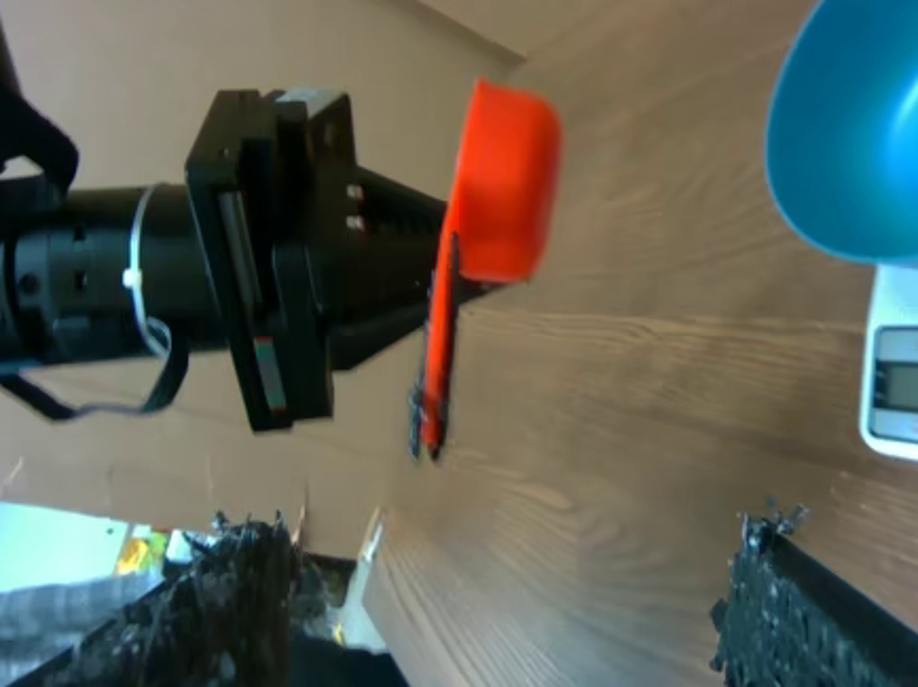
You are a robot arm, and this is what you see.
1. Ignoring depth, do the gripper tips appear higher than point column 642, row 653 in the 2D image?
Yes.
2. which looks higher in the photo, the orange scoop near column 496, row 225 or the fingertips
The orange scoop near column 496, row 225 is higher in the photo.
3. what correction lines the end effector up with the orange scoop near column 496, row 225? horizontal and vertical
I'd say 8 mm to the left and 11 mm up.
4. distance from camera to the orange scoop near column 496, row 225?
Around 197 mm.
